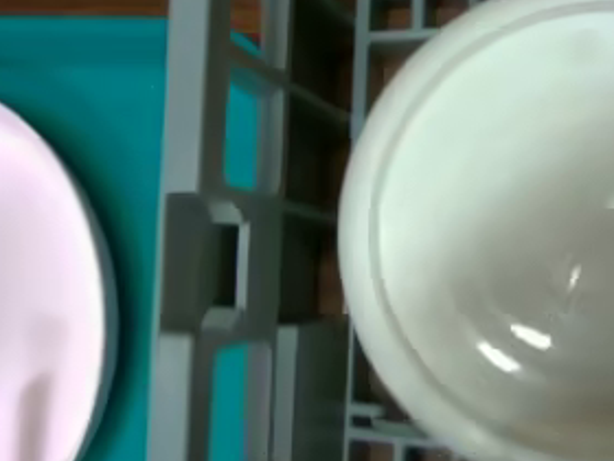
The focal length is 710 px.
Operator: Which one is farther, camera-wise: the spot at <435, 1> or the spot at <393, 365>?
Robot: The spot at <435, 1>.
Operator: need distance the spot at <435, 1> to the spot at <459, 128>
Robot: 10.8 centimetres.
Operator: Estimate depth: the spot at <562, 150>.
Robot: 12.2 centimetres.
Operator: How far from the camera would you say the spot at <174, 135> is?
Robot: 14.8 centimetres.
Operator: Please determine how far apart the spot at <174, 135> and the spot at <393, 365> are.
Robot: 6.4 centimetres.
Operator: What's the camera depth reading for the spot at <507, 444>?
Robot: 12.4 centimetres.
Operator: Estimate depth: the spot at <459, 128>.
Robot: 12.9 centimetres.
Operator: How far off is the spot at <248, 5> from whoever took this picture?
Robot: 26.1 centimetres.
